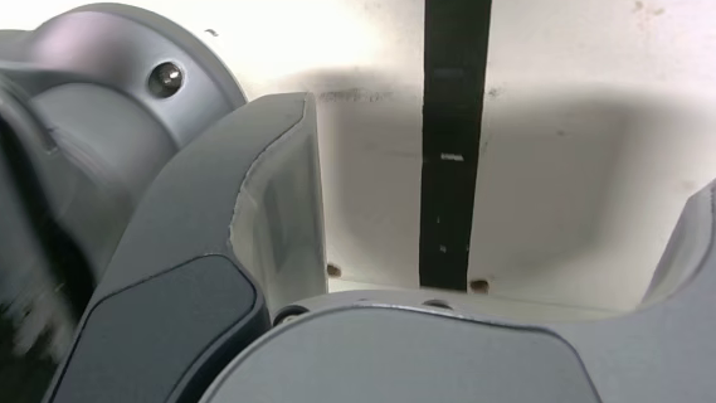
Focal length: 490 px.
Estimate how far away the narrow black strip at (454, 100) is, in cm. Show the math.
True span ≈ 2.0 cm
Edges: (423, 98), (482, 103)
Span in the image = √((482 - 423)² + (103 - 98)²) = 59 px
Distance = focal length · true span / span in the image = 490 · 2.0 / 59 = 16.6 cm
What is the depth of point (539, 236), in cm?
18.8
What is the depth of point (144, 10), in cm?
17.7
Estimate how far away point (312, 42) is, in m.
0.169
